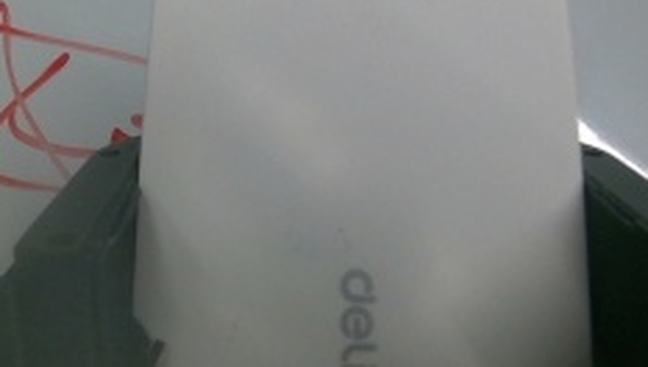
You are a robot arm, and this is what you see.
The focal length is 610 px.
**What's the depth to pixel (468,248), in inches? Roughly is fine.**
3 inches

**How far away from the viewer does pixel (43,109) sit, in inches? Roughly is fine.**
5 inches

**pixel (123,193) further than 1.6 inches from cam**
Yes

